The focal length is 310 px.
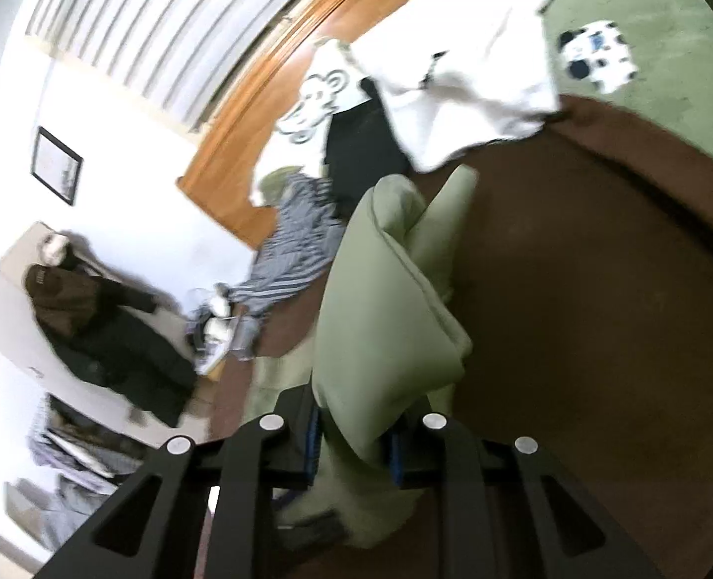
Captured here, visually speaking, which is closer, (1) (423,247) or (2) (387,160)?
(1) (423,247)

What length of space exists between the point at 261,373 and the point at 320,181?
1.566 ft

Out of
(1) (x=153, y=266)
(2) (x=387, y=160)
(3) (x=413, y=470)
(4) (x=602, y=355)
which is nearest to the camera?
(3) (x=413, y=470)

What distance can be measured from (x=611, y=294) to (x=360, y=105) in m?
0.80

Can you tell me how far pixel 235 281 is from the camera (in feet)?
5.16

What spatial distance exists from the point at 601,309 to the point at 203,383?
1.81m

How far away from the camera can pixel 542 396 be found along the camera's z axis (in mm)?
202

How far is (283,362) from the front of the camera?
512mm

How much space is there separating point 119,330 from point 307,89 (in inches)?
57.01

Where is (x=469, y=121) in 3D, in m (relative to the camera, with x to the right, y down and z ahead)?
(0.178, -0.261, 0.400)

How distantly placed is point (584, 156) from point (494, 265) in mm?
177

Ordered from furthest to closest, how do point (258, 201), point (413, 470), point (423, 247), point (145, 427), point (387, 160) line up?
point (145, 427), point (258, 201), point (387, 160), point (423, 247), point (413, 470)

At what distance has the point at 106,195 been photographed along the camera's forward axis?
112.0 centimetres

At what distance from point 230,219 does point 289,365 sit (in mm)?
859

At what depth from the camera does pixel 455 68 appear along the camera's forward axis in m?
0.29

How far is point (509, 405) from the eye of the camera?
220 mm

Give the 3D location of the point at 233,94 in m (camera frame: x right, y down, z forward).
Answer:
(-0.429, -0.685, 0.848)

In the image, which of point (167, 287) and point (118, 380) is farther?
point (167, 287)

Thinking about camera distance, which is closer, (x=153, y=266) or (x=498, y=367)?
(x=498, y=367)

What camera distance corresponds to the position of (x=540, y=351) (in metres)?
0.22

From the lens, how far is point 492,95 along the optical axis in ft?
0.96

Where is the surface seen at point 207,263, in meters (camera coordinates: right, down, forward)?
(-0.787, -0.137, 1.470)

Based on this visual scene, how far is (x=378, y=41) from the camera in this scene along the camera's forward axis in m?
0.37
